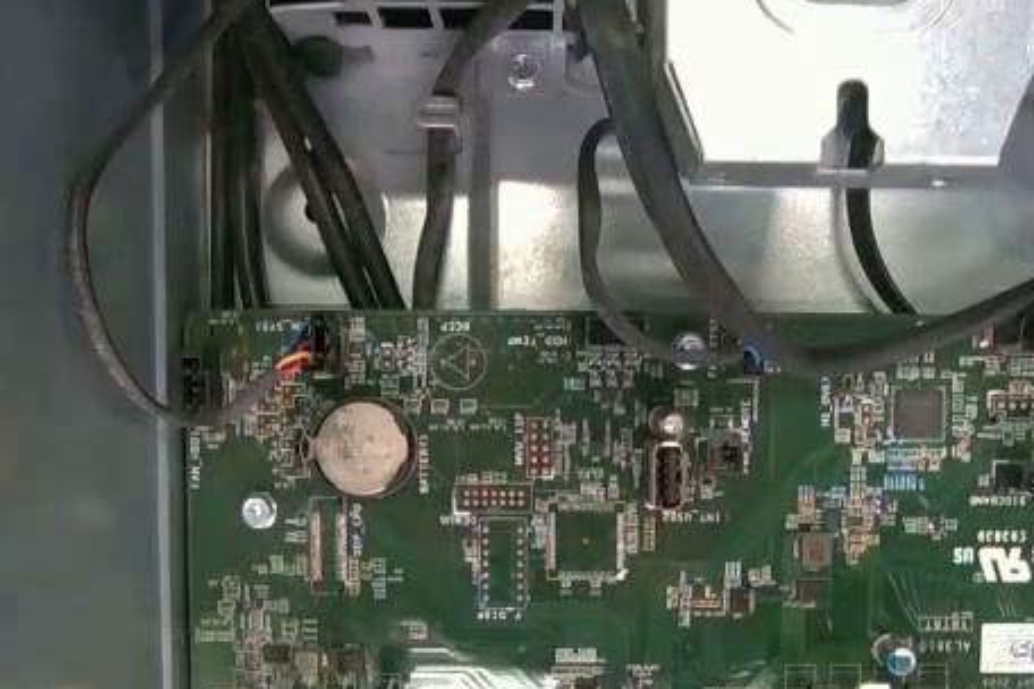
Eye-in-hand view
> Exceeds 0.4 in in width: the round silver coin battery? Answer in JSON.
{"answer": true}
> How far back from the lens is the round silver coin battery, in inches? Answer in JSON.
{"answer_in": 8}
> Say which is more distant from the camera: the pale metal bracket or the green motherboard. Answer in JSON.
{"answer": "green motherboard"}
